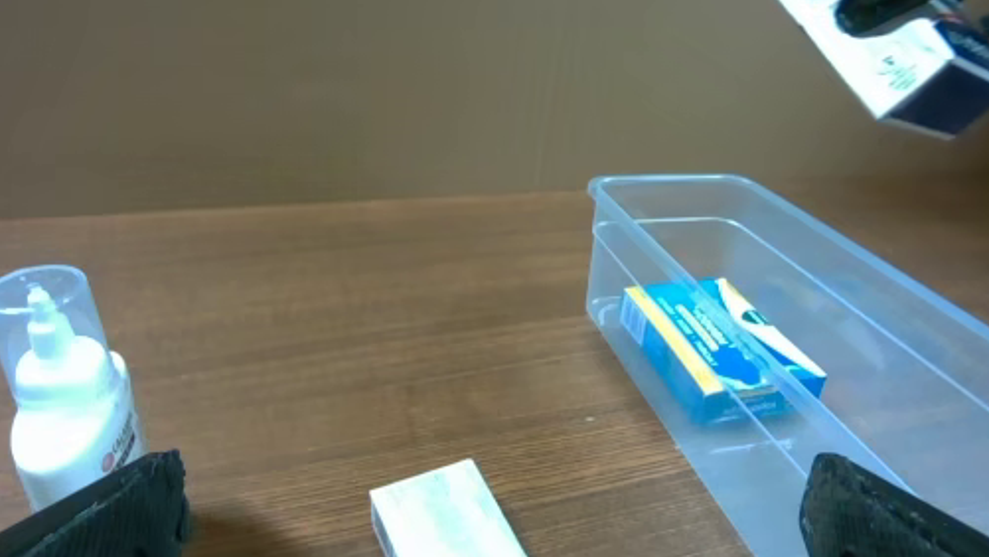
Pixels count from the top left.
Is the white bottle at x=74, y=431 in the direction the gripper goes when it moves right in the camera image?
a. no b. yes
a. no
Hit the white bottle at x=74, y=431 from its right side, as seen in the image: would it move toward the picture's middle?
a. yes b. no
b. no
